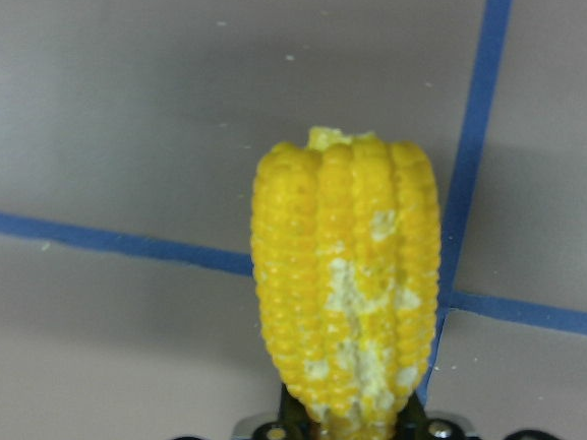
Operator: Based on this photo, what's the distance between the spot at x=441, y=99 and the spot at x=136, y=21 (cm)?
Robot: 12.6 cm
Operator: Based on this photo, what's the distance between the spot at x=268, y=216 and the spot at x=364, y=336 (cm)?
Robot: 3.8 cm
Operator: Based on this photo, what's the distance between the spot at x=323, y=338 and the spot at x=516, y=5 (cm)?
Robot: 15.2 cm
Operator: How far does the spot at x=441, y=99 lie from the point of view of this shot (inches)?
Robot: 7.4 in
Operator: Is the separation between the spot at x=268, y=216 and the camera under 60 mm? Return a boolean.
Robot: False
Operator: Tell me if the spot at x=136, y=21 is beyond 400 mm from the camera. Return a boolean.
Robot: False
